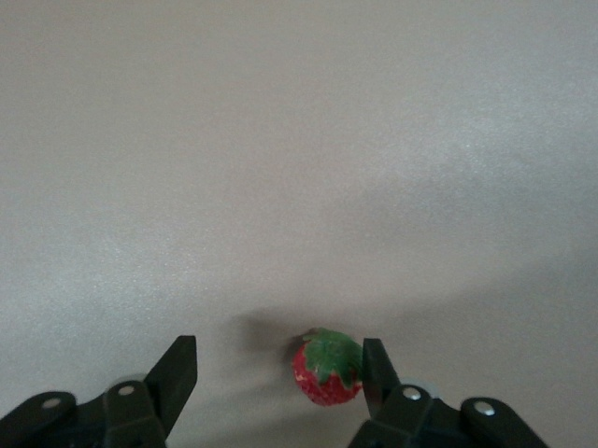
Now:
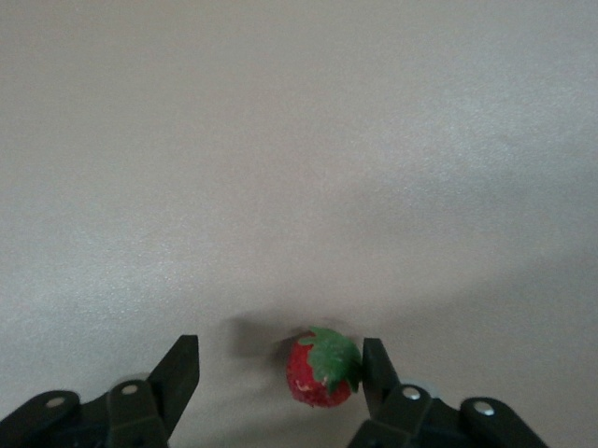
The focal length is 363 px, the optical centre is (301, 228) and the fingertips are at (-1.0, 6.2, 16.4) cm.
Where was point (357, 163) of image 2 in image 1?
[359, 167]
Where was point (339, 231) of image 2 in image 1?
[342, 235]
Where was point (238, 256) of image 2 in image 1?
[242, 257]
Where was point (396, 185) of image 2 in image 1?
[397, 189]
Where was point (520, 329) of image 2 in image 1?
[524, 331]
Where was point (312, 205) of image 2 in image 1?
[315, 209]
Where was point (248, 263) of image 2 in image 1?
[251, 265]
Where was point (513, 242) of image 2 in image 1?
[516, 243]
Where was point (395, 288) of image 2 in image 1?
[398, 290]
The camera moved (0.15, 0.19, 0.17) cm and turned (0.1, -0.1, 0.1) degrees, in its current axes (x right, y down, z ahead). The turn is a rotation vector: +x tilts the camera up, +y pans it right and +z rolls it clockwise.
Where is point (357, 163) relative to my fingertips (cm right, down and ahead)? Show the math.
Same point in image 1: (359, 167)
Lens distortion: small
Corrected for the turn = (359, 167) rotated by (-0.1, 0.1, -0.1) degrees = (360, 168)
Shift in y = 168 - 163 = 5 px, too small to triangulate
Depth by eye ~ 17.1 cm
Right of the camera = (x - centre x) * depth / focal length = (357 - 301) * 17.1 / 363 = 2.6 cm
Down from the camera = (y - centre y) * depth / focal length = (163 - 228) * 17.1 / 363 = -3.1 cm
From the fingertips = (right, down, depth) - fingertips = (2.6, -3.1, 17.1) - (-1.0, 6.2, 16.4) = (3.6, -9.3, 0.7) cm
Would closing now pinch that exact spot? no
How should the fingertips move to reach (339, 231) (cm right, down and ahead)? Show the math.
Same point in image 1: (342, 235)
Lens distortion: small
Corrected for the turn = (342, 235) rotated by (-0.1, 0.1, -0.1) degrees = (343, 236)
Shift in y = 236 - 231 = 5 px, too small to triangulate
Depth by eye ~ 17.1 cm
Right of the camera = (x - centre x) * depth / focal length = (339 - 301) * 17.1 / 363 = 1.8 cm
Down from the camera = (y - centre y) * depth / focal length = (231 - 228) * 17.1 / 363 = 0.1 cm
From the fingertips = (right, down, depth) - fingertips = (1.8, 0.1, 17.1) - (-1.0, 6.2, 16.4) = (2.8, -6.1, 0.7) cm
Would closing now pinch that exact spot? no
